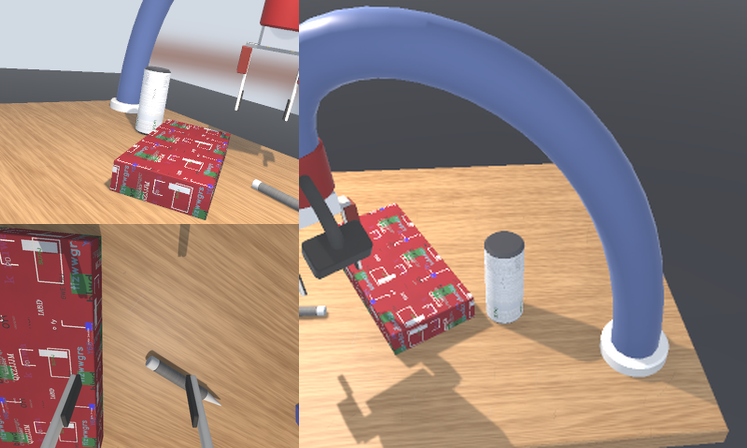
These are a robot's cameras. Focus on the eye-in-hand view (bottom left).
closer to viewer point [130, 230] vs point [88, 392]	point [130, 230]
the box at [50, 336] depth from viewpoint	21 cm
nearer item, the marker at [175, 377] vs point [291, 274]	point [291, 274]
